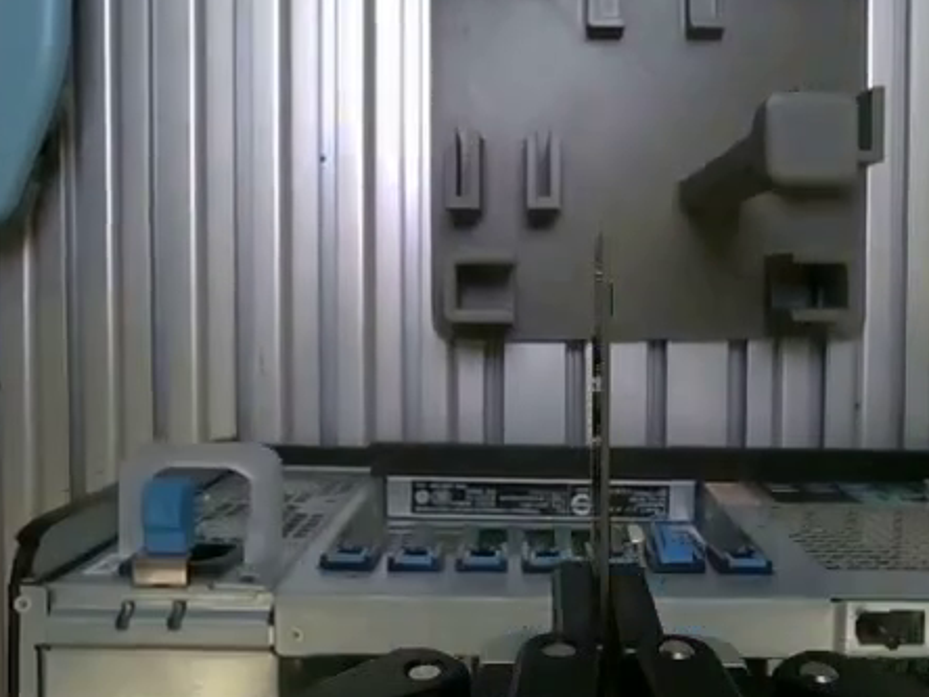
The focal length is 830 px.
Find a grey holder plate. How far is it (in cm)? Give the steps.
Pixel: (643, 36)
Endpoints: (434, 105), (879, 105)
Apparent size = 879 - 434 = 445 px
Real size ≈ 19.8 cm
Distance from the camera = focal length * real size / apparent size = 830 * 19.8 / 445 = 36.9 cm
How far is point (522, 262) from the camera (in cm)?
38.9
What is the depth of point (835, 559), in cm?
26.6
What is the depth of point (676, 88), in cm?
38.6
